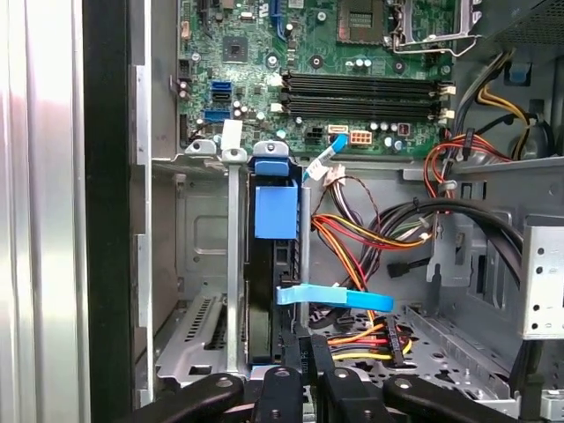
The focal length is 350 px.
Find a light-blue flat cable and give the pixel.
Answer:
(335, 298)

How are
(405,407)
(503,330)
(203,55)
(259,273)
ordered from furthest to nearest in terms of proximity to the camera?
(203,55) > (503,330) > (259,273) > (405,407)

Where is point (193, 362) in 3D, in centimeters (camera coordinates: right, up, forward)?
(-5.0, -8.3, 19.6)

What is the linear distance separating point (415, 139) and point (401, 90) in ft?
0.150

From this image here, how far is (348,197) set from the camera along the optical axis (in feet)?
1.075

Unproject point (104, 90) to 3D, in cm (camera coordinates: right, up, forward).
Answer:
(-7.6, 5.4, 14.8)

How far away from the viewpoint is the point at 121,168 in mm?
152

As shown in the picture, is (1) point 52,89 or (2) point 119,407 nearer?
(2) point 119,407

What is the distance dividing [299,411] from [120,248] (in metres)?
0.107

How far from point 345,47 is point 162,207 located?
210 mm

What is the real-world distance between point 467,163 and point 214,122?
0.217 metres

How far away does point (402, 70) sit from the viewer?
12.24 inches

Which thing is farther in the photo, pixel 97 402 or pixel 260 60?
pixel 260 60

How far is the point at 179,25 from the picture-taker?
29.6cm

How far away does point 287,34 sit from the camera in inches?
11.82

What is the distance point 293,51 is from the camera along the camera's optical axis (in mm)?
305

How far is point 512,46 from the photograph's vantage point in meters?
0.293

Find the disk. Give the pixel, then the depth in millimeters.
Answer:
(269, 264), 179 millimeters

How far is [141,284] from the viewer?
0.162 metres
